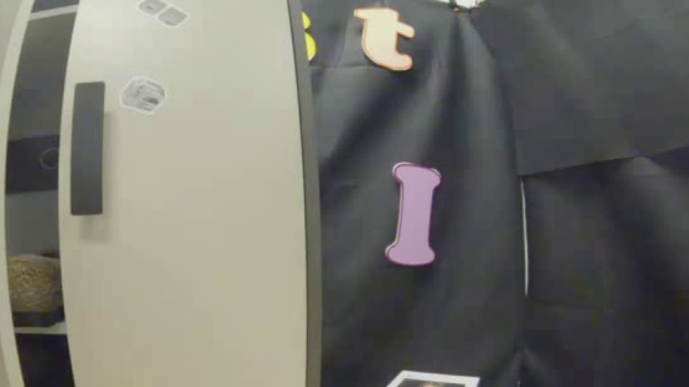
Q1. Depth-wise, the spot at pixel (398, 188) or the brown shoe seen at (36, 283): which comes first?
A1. the brown shoe seen at (36, 283)

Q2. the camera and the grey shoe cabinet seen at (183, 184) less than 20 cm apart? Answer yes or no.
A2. no

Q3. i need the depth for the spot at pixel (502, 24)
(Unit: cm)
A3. 106.0 cm

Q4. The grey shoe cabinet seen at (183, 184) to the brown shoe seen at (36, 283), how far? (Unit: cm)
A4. 19.4 cm

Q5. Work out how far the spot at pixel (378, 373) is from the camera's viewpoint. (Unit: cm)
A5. 94.3 cm

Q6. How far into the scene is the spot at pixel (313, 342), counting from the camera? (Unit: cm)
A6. 39.8 cm

